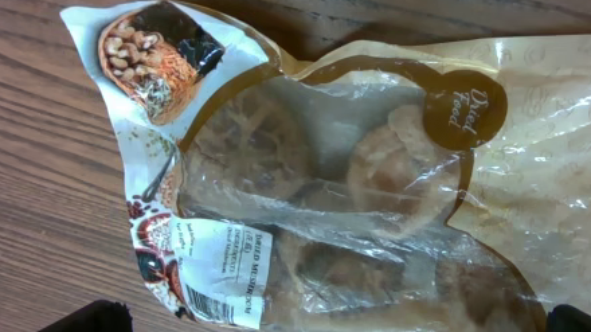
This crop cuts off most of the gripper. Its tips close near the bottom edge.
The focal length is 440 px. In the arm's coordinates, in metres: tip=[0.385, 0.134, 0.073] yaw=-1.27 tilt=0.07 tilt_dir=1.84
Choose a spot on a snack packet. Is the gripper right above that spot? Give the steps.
Snack packet: pixel (390, 194)
Going straight down, the gripper lands at: (349, 211)
Gap right in the picture ≈ 0.012 m
Gap up in the picture ≈ 0.008 m
Picture right, in the arm's axes = (cos(yaw), sin(yaw)) = (cos(-1.27), sin(-1.27)) = (0.296, -0.955)
Picture up, in the arm's axes = (-sin(yaw), cos(yaw)) = (0.955, 0.296)
Move = gap right * picture right + gap up * picture up = 0.012 * (0.296, -0.955) + 0.008 * (0.955, 0.296) = (0.011, -0.009) m
Target = tip + move = (0.385, 0.134) + (0.011, -0.009) = (0.396, 0.125) m
Length of the move = sqrt(0.011^2 + (-0.009)^2) = 0.014 m
Lined up (within 0.02 m)? 0.014 < 0.02, so yes
